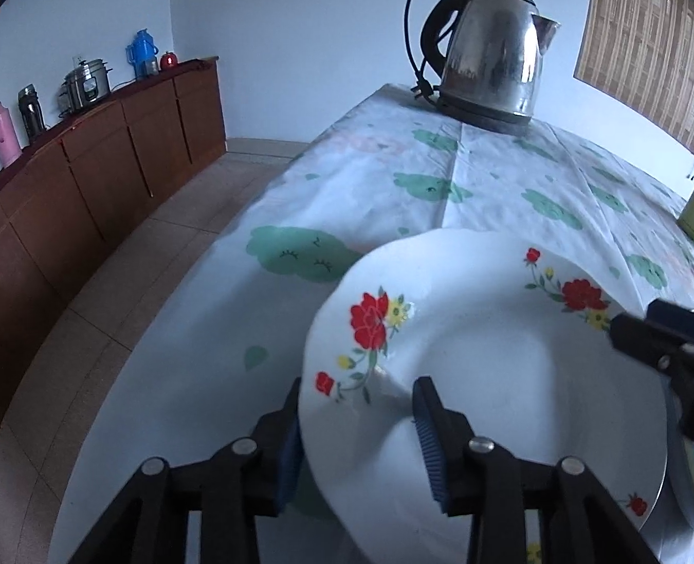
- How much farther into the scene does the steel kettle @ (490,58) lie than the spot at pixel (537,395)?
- 21.5 cm.
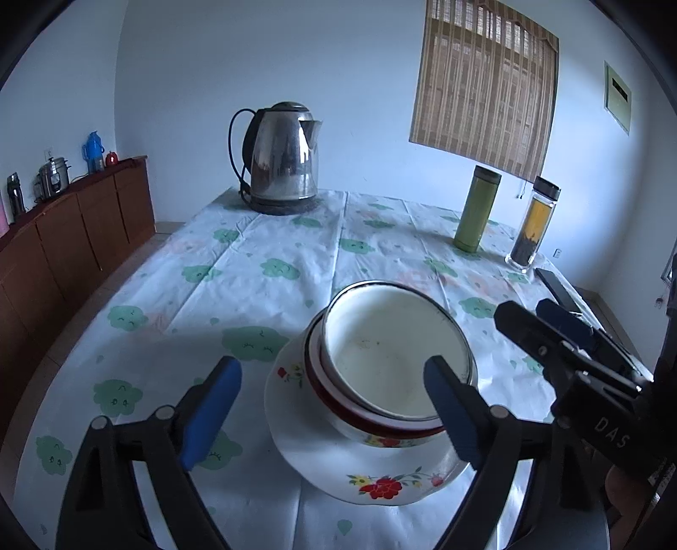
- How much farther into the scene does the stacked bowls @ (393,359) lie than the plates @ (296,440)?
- 4.6 cm.
